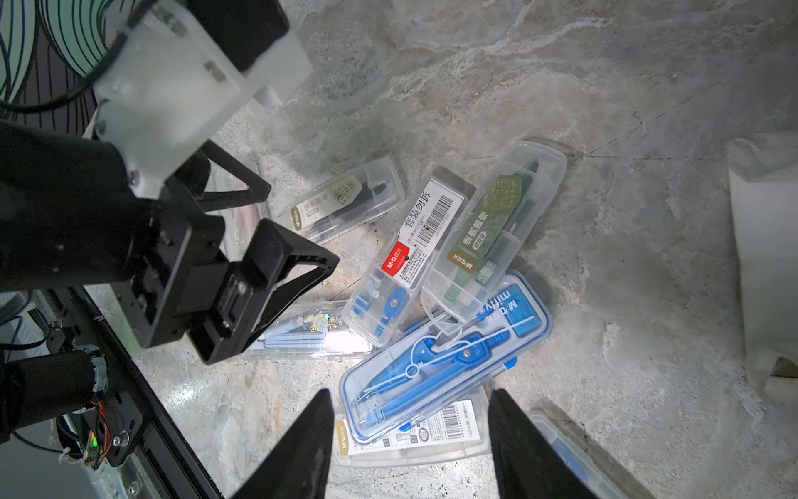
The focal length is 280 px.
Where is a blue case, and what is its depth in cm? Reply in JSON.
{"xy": [419, 373], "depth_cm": 20.3}
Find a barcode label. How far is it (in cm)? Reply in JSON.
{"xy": [430, 215], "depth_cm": 21.6}
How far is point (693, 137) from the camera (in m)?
0.188
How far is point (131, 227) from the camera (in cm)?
11.9
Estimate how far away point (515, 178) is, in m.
0.201
